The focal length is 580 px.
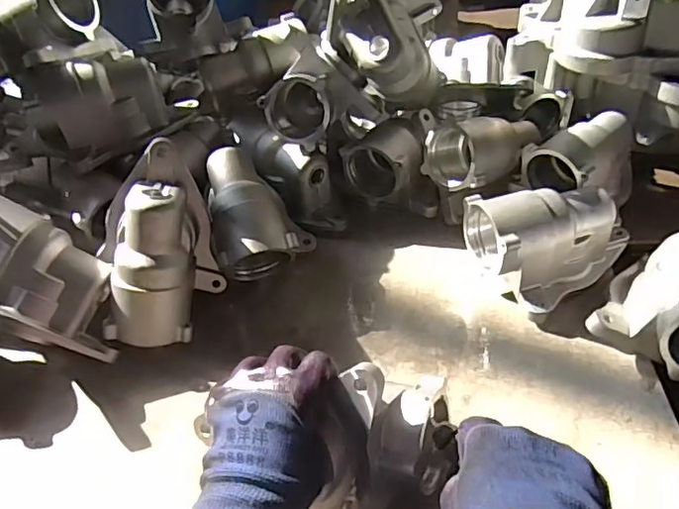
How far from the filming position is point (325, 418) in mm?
390

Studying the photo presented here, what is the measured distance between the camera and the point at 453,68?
0.71 m

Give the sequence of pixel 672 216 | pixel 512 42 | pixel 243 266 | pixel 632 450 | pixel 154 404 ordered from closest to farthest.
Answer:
pixel 632 450
pixel 154 404
pixel 243 266
pixel 672 216
pixel 512 42

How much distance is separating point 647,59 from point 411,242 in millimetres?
337

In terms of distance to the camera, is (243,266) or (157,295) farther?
(243,266)

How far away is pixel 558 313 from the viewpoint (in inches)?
22.04

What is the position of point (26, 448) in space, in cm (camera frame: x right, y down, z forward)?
(-26.5, 16.4, 48.9)

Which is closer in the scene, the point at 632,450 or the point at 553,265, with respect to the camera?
the point at 632,450

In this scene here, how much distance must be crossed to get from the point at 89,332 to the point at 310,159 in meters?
0.29

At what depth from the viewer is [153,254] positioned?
1.701 ft

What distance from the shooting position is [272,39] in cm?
70.0

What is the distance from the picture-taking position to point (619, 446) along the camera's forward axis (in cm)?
45.7

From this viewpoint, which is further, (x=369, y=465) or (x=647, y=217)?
(x=647, y=217)

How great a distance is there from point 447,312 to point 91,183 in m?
0.41

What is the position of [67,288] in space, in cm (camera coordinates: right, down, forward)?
(-24.7, 3.1, 52.7)

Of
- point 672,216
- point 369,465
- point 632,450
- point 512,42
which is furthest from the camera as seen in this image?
point 512,42

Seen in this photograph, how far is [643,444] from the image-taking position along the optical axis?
0.46 metres

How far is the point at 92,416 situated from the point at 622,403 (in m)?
0.46

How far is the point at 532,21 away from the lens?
0.76 metres

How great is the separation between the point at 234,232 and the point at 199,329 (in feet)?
0.35

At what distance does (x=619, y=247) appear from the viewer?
0.61 m

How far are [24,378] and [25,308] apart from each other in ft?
0.27

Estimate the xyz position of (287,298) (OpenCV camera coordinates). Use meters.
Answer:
(-0.055, 0.046, 0.608)
